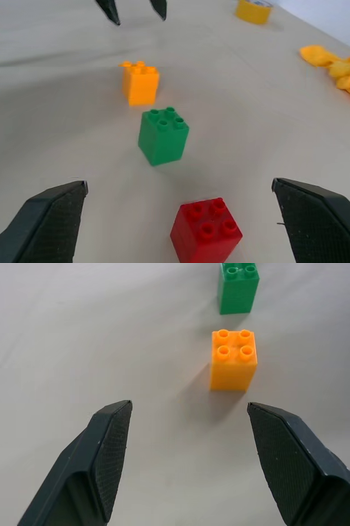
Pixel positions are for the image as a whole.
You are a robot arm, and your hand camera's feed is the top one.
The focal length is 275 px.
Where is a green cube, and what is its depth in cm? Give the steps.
Location: (163, 135)
Endpoints: (159, 164), (168, 107)
Apparent span = sqrt((168 - 159)^2 + (164 - 107)^2) = 58 px
Actual span: about 5.2 cm
Distance = focal length * actual span / apparent span = 275 * 5.2 / 58 = 24.7 cm
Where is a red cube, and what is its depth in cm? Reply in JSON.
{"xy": [206, 234], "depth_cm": 16.3}
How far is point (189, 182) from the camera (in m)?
0.244
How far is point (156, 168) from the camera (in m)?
0.249
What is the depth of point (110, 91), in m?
0.324
